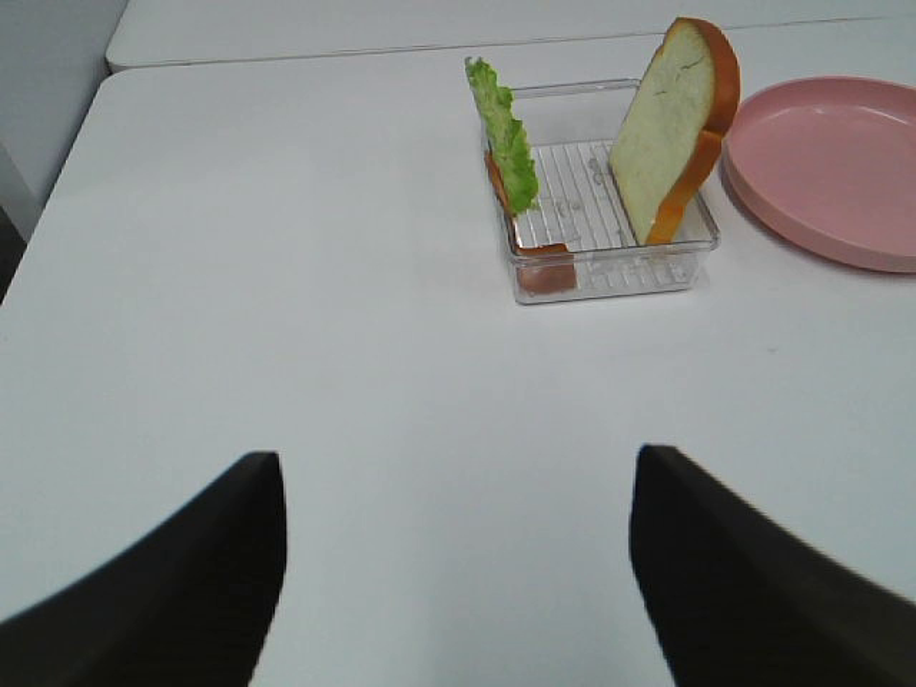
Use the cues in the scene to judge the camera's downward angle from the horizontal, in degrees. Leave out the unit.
52
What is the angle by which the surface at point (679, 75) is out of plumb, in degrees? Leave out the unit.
12
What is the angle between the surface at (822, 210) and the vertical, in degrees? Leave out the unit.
89
